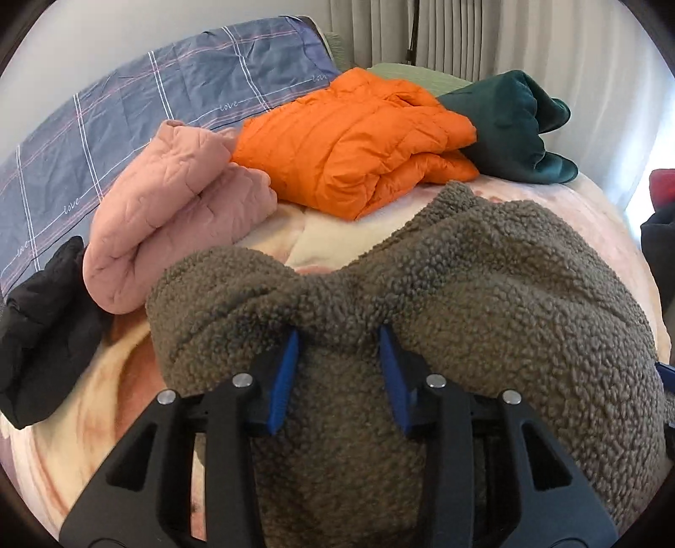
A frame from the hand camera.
how far between point (546, 317) and point (172, 403)
In cm, please. Digits only.
14.7
Locate a brown fleece garment and estimate the distance from the camera (cm).
(485, 304), 10.7 centimeters
What distance is there between point (252, 222) and point (458, 355) (cm)? Digits only.
21.6
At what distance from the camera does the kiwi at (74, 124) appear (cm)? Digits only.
can't see any kiwi
